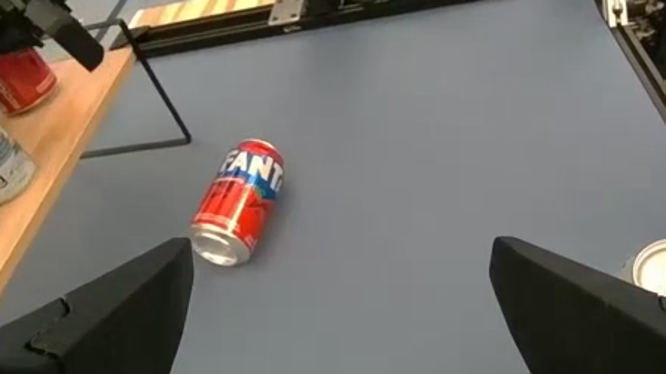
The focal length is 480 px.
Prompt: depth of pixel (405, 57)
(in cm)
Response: 61.9 centimetres

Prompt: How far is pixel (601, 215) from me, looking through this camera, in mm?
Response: 416 millimetres

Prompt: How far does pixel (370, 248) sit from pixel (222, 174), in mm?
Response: 159 millimetres

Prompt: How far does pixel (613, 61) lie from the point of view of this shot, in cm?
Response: 53.6 centimetres

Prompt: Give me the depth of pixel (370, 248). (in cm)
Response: 44.1 centimetres

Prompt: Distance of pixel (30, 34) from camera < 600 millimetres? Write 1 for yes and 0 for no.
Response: 1

